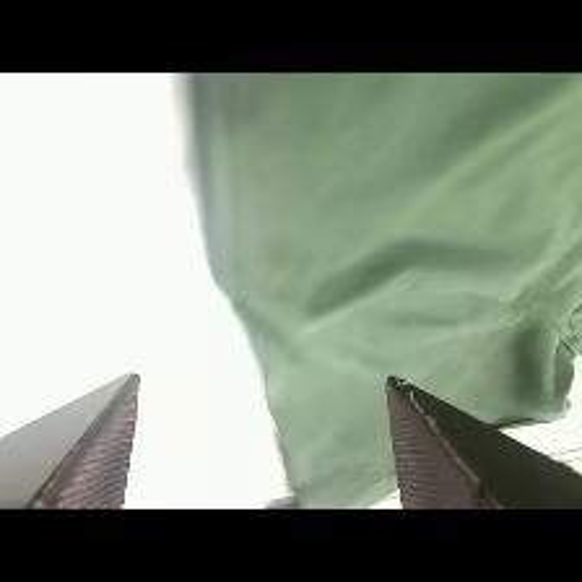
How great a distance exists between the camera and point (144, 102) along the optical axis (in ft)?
0.523

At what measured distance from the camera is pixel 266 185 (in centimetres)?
19.4

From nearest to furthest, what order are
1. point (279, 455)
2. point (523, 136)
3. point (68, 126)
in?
point (68, 126) → point (523, 136) → point (279, 455)

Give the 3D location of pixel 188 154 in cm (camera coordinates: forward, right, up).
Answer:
(17.5, -2.3, 4.1)

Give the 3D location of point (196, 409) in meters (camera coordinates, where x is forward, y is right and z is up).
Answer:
(0.261, -0.031, -0.045)

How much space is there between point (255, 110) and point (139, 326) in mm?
84

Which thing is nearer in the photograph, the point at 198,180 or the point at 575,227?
the point at 198,180

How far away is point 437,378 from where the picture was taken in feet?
1.104

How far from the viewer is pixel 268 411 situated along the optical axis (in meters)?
0.287

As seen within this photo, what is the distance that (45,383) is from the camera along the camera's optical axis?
0.214 metres

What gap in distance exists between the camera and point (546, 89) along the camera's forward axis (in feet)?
0.712

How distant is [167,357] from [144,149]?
0.088 metres

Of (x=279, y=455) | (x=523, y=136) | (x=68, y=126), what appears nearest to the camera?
(x=68, y=126)

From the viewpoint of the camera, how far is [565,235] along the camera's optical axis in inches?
11.39

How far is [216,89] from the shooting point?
0.165 metres

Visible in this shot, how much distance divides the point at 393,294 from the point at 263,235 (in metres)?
0.081

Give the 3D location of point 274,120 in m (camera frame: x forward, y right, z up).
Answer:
(0.178, 0.001, 0.052)

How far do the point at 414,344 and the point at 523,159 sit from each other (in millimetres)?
101

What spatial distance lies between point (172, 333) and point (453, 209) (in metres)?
0.117

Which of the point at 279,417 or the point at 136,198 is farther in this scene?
the point at 279,417

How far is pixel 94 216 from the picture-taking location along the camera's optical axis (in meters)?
0.177

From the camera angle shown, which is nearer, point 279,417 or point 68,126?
point 68,126

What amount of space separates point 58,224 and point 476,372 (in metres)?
0.258
